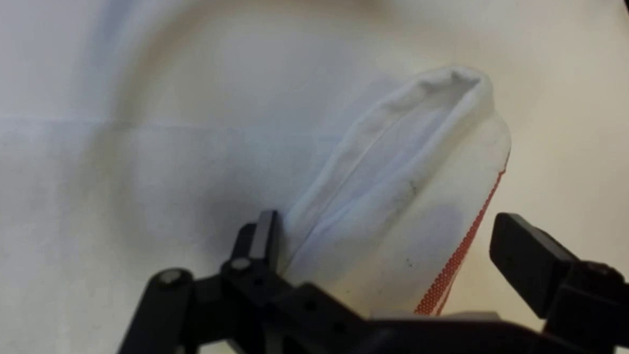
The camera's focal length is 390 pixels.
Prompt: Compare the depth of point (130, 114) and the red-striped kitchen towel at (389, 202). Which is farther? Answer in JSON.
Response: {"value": "red-striped kitchen towel at (389, 202)"}

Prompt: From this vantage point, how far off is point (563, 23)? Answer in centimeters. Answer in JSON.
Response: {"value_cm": 21.6}

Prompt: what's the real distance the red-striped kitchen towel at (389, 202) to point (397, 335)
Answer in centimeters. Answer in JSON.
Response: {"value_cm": 8.5}

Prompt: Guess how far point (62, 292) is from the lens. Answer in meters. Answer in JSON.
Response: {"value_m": 0.136}

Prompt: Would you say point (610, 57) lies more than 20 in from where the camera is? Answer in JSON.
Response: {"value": false}

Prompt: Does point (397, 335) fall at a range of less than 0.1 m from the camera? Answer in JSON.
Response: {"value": true}

